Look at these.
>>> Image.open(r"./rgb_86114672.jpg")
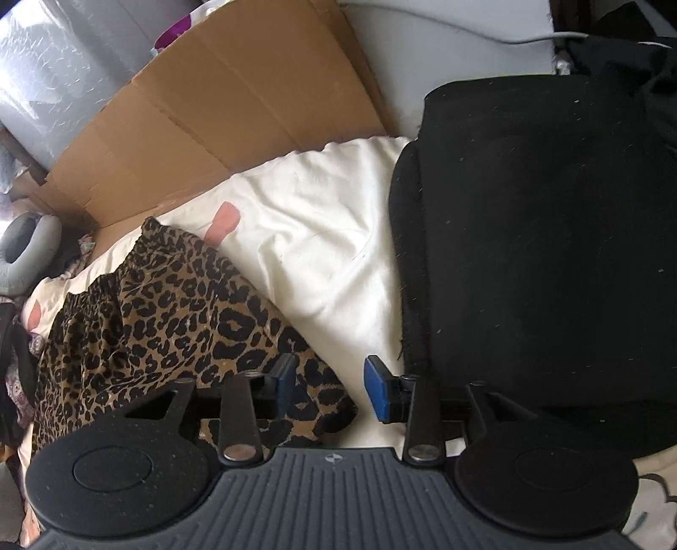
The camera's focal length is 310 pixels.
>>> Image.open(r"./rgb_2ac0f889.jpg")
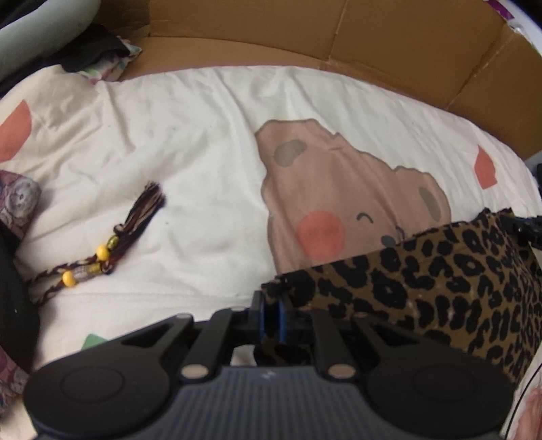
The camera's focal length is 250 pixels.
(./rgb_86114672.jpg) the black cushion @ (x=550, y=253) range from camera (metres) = 0.133
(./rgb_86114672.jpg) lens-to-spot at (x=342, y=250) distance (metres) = 0.236
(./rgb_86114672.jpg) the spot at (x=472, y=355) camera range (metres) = 0.142
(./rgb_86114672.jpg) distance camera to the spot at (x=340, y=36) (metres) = 0.213
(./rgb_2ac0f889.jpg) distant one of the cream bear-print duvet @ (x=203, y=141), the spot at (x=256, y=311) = cream bear-print duvet @ (x=203, y=141)
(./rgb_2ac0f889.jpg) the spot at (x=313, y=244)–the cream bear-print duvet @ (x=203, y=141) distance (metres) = 0.120
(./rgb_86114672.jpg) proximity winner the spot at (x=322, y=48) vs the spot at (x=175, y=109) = spot at (x=322, y=48)
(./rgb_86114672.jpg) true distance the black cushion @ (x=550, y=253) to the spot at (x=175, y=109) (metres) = 0.378
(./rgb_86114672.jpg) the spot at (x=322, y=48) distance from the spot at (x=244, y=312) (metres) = 0.239
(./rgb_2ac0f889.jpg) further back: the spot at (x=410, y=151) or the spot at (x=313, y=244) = spot at (x=410, y=151)
